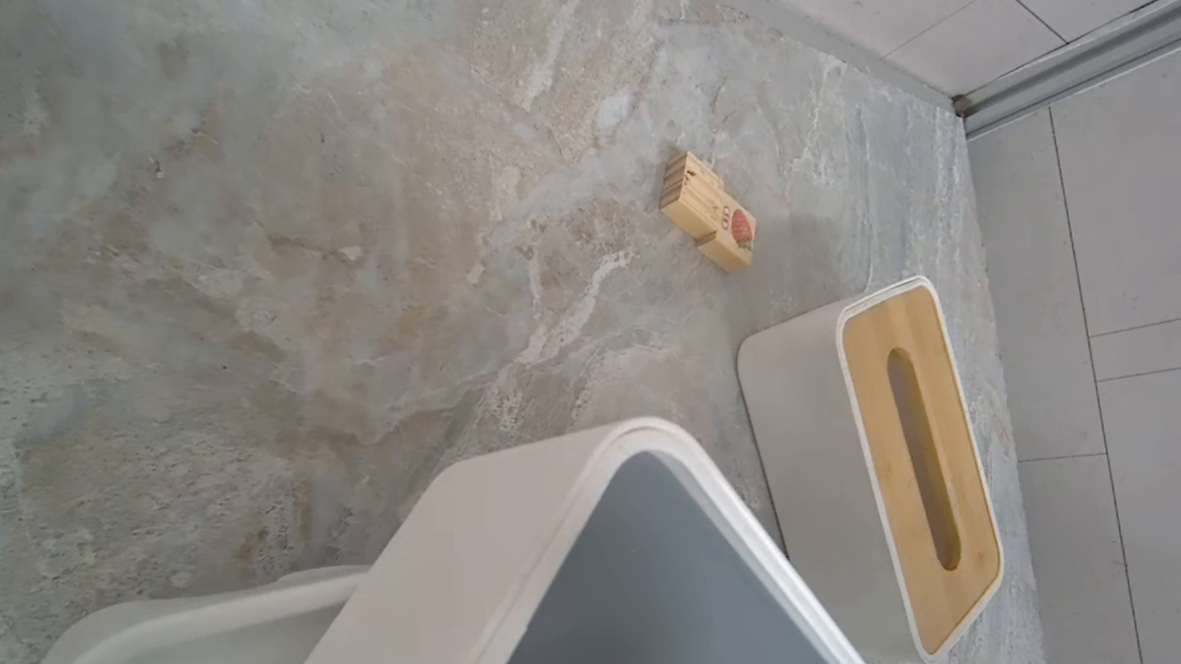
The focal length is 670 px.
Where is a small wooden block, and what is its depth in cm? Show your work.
Location: (711, 211)
Edges: (664, 169), (752, 257)
Apparent size = √((752 − 664)² + (257 − 169)²) = 124 px
Real size ≈ 6.7 cm
Distance = focal length × real size ÷ apparent size = 670 × 6.7 ÷ 124 = 36.2 cm
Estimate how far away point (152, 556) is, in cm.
20.1
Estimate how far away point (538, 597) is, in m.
0.104
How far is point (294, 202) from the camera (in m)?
0.238
